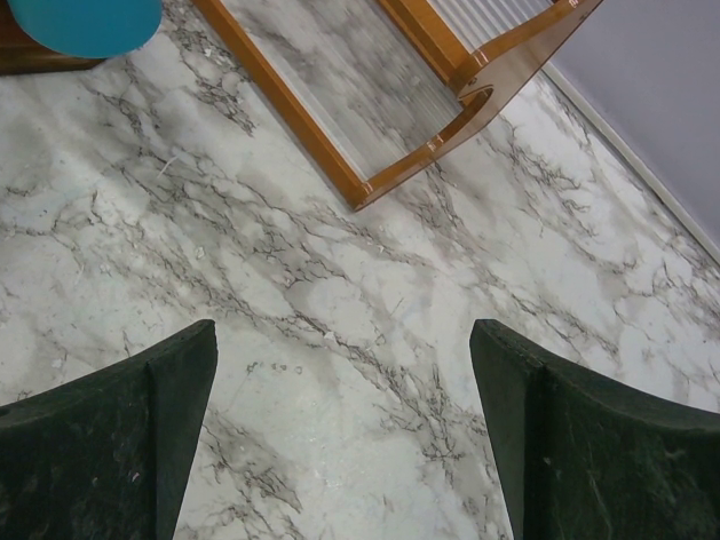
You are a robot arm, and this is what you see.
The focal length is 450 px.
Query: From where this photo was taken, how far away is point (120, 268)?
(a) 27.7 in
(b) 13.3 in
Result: (b)
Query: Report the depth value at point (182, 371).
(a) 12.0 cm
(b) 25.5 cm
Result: (a)
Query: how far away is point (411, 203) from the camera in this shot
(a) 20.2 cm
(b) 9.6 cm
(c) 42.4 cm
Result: (c)
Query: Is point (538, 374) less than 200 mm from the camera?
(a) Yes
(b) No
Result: (a)
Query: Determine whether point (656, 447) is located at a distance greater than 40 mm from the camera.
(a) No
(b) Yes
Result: (b)
